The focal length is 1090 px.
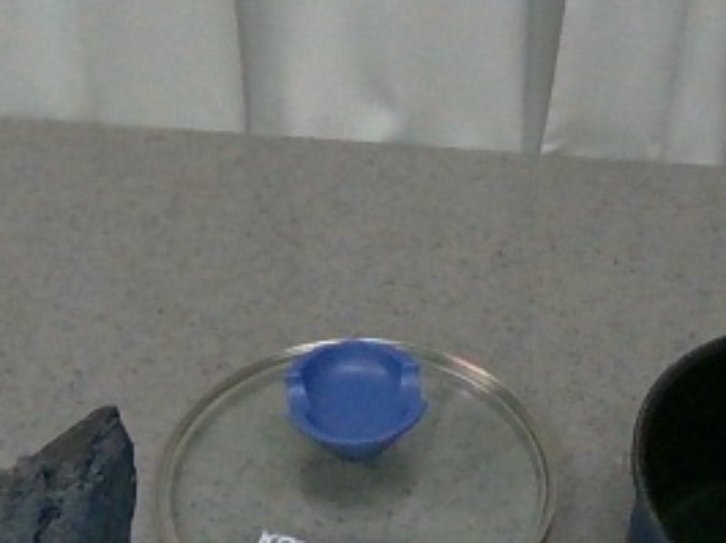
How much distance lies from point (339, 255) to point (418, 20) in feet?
0.527

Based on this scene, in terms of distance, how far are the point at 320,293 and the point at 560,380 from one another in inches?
5.56

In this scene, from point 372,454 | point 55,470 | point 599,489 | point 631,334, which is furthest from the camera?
point 631,334

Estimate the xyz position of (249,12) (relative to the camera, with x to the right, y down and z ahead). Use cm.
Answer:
(-7.1, -16.5, 70.1)

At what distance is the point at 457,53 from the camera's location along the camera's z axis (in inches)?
26.75

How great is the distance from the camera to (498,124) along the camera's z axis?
70.7cm

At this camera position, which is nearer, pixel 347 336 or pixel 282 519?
pixel 282 519

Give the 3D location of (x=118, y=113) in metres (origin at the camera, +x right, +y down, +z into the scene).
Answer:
(-0.161, -0.106, 0.744)

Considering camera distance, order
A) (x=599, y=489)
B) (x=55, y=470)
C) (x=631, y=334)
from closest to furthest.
(x=55, y=470), (x=599, y=489), (x=631, y=334)

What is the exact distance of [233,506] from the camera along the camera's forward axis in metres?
0.468

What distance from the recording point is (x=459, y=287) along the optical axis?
0.596 m

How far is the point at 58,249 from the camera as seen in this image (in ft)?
2.059

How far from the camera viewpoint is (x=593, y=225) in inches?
25.48

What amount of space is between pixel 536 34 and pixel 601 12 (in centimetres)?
5.0

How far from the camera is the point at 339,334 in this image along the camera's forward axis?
1.856 feet

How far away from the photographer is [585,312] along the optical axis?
1.900 ft

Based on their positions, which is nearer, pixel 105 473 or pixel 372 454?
pixel 105 473

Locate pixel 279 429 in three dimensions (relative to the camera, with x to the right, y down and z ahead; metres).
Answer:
(-0.037, 0.072, 0.505)

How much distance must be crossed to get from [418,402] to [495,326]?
0.452ft

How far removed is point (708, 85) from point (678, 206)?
85 mm

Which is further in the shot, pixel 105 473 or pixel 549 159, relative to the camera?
pixel 549 159

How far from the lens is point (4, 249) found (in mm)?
628

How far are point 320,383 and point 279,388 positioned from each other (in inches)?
2.92
